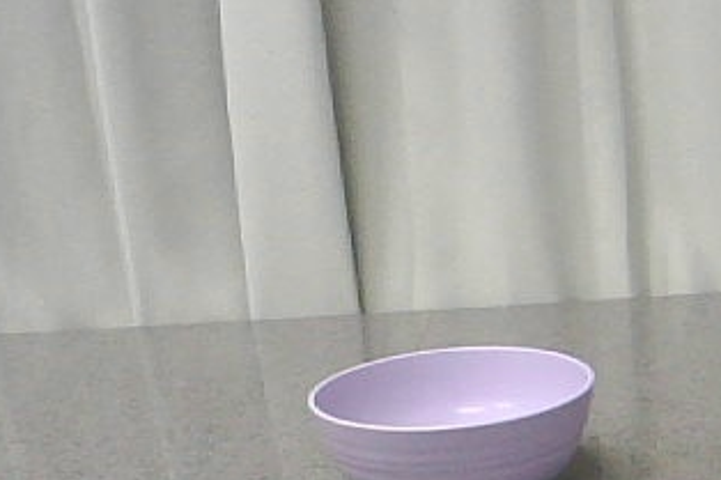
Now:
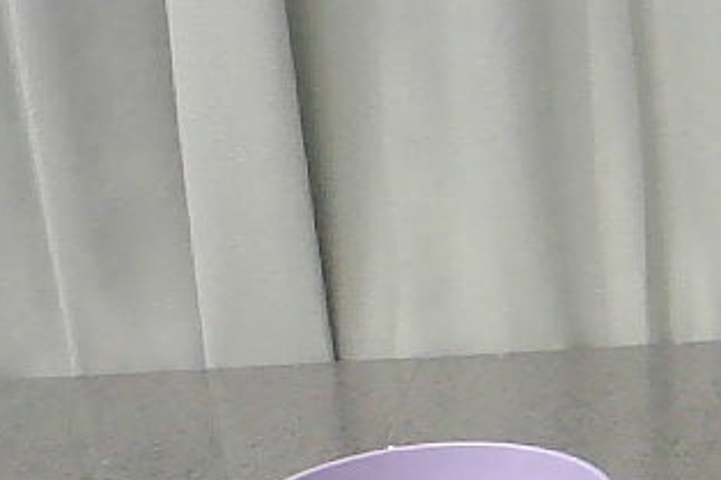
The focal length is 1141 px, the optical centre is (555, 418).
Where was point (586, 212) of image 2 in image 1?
[576, 184]
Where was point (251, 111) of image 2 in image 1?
[291, 98]
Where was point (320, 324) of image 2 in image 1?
[348, 282]
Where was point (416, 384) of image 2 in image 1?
[432, 329]
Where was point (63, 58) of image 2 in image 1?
[131, 54]
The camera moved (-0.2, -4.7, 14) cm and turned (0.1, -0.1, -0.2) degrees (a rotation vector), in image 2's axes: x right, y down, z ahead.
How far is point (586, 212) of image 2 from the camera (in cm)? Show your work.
In image 1: (576, 184)
Lens distortion: small
With the camera's turn undone = (576, 184) rotated by (-0.1, 0.1, 0.2) degrees = (579, 186)
Parallax in y = 186 - 212 = -26 px
Pixels from centre = 186 - 418 = -232 px
Depth = (focal length * move down - pixels from centre * move ahead) / parallax = (1141 * (-4.7) - (-232) * 14) / (-26) = (-5362.7 - (-3248)) / (-26) = -2114.7 / (-26) = 81.3 cm
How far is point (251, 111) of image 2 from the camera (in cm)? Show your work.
In image 1: (291, 98)
Lens distortion: small
With the camera's turn undone = (291, 98) rotated by (-0.1, 0.1, 0.2) degrees = (294, 99)
Parallax in x = 294 - 251 = 43 px
Pixels from centre = 294 - 555 = -261 px
Depth = (focal length * move right - pixels from centre * move ahead) / parallax = (1141 * (-0.2) - (-261) * 14) / 43 = (-228.2 - (-3654)) / 43 = 3425.8 / 43 = 79.7 cm
